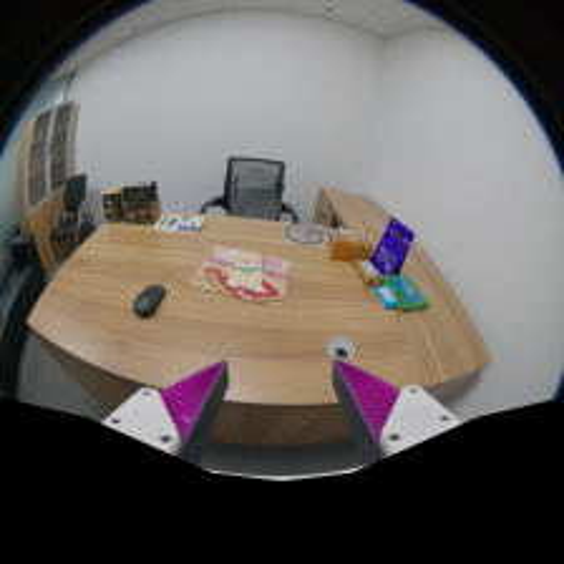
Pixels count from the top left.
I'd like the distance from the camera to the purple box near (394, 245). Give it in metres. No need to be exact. 0.70 m
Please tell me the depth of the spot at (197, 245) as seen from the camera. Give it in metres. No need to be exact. 0.70 m
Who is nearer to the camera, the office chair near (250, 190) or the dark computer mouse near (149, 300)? The dark computer mouse
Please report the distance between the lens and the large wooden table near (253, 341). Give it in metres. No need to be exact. 0.45 m
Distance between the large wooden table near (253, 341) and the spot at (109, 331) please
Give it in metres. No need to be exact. 0.34 m
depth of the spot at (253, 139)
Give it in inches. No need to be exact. 62 in
